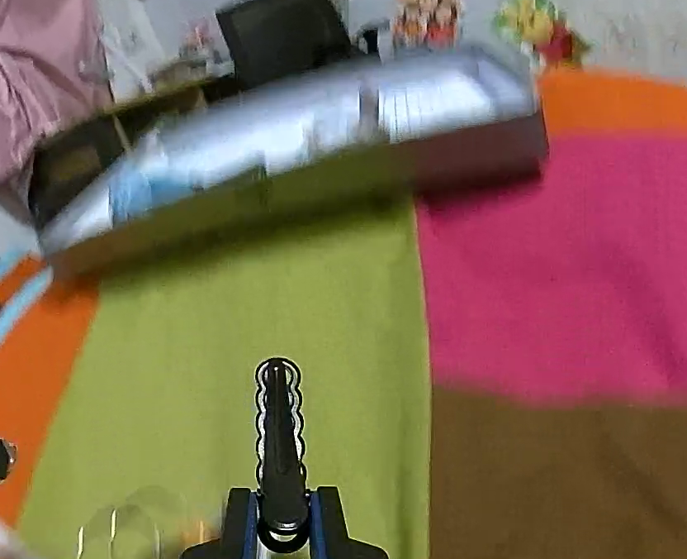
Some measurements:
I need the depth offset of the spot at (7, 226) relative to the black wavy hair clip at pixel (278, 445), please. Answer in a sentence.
The spot at (7, 226) sits 0.973 meters further back.

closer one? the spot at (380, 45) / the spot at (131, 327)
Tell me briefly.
The spot at (131, 327), it seems.

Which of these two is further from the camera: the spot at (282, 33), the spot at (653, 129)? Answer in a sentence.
That would be the spot at (282, 33).

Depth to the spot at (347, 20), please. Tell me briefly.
1.880 meters.

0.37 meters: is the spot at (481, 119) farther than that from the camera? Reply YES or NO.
NO

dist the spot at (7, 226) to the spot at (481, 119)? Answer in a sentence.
They're about 1.257 meters apart.

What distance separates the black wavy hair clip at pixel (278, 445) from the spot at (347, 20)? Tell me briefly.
2.079 meters or so.

